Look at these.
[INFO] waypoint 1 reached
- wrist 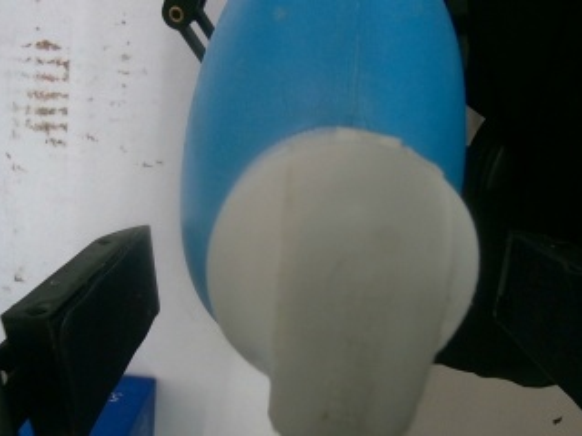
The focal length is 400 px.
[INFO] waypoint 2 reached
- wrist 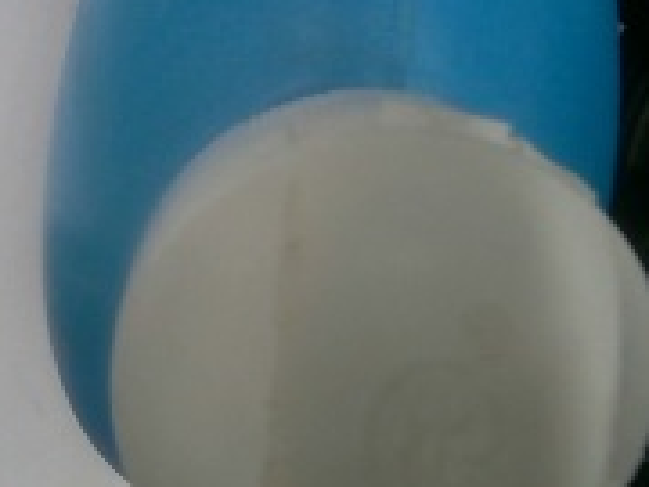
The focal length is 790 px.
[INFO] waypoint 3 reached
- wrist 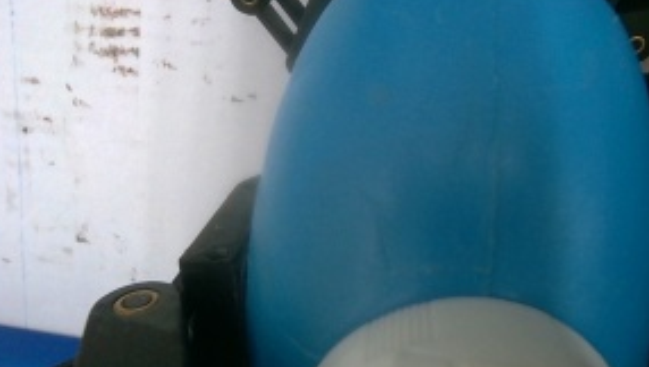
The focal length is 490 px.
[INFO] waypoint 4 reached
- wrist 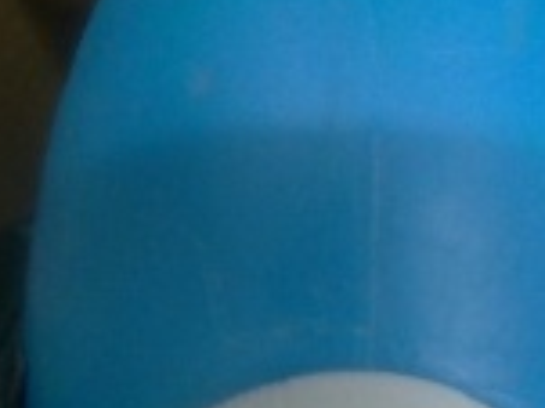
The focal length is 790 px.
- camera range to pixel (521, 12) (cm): 7
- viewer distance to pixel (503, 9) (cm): 7
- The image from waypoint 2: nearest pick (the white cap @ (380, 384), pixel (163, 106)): white cap @ (380, 384)
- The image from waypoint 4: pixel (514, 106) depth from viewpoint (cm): 7
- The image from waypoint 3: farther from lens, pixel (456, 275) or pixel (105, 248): pixel (105, 248)
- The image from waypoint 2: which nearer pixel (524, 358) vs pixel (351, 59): pixel (524, 358)
